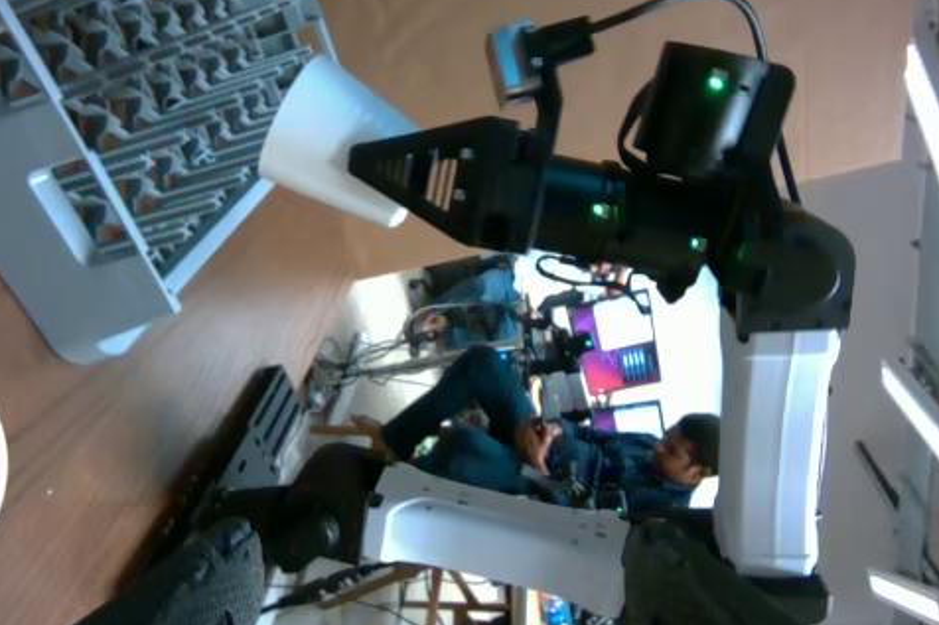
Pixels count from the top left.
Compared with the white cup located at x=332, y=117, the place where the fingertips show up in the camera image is lower.
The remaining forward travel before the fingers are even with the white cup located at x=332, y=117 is 28 cm.
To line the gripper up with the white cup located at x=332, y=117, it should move 6 cm left and 2 cm up.
